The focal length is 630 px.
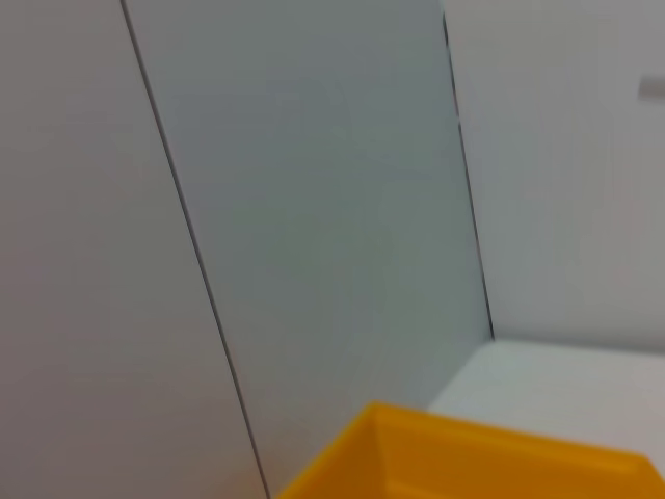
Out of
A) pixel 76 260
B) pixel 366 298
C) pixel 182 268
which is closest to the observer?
pixel 76 260

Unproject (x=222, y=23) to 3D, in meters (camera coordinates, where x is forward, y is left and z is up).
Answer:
(0.446, 0.072, 0.160)

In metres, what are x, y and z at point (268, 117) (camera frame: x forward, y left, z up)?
(0.482, 0.043, 0.102)

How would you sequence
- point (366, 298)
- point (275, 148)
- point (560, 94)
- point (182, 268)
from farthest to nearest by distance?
point (560, 94) → point (366, 298) → point (275, 148) → point (182, 268)

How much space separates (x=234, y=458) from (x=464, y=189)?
16.95 inches

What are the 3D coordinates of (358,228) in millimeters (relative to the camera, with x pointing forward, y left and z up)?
(574, -30, 22)

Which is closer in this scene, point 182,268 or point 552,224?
point 182,268

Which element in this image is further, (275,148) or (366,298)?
(366,298)

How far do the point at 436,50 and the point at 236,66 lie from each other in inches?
12.20

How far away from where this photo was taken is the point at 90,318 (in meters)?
0.363

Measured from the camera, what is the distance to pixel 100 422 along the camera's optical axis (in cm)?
36.7

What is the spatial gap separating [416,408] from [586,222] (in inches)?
10.72

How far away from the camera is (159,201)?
0.401 metres

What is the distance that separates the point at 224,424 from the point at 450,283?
354 mm

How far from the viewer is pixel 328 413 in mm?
534

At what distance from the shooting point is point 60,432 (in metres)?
0.349

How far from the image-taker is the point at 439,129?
2.278 ft

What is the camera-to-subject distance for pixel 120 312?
1.239 feet

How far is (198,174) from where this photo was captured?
0.427 meters

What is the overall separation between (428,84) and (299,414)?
375 mm

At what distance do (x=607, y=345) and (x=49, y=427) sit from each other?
60.3 centimetres

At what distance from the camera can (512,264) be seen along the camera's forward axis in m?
0.753

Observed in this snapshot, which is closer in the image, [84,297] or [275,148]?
[84,297]
